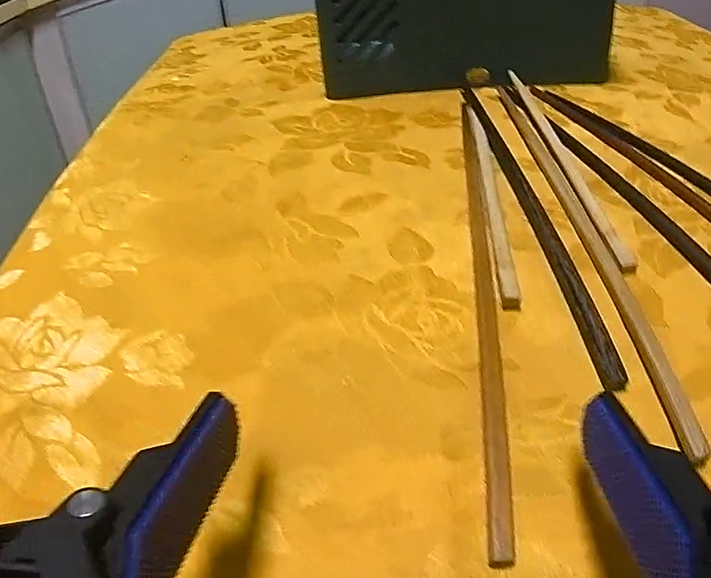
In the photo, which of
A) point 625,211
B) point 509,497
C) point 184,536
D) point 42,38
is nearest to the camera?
point 184,536

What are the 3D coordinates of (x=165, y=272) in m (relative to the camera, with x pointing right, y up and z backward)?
(-0.083, 0.006, -0.213)

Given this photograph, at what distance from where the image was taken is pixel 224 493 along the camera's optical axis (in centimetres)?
13.6

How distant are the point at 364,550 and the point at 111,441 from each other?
0.293ft

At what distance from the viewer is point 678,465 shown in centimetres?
7.7

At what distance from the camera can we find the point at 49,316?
0.199 m

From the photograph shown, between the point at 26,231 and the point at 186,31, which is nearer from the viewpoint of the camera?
the point at 26,231

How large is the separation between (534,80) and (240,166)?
0.212 m

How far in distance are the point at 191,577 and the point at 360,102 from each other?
0.294 metres

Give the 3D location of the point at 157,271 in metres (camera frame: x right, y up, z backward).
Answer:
(-0.087, 0.007, -0.214)

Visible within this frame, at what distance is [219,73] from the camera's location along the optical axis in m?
0.415

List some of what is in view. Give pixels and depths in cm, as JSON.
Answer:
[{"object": "long light chopstick", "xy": [491, 348], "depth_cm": 16.4}, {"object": "yellow tablecloth", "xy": [208, 231], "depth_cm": 23.2}]

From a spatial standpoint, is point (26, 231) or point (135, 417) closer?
point (135, 417)

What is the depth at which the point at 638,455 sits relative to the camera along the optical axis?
8.3cm

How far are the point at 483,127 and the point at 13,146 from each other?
3.137 feet

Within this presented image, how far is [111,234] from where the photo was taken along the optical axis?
241 millimetres

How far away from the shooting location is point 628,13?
0.512 m

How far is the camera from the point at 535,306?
176mm
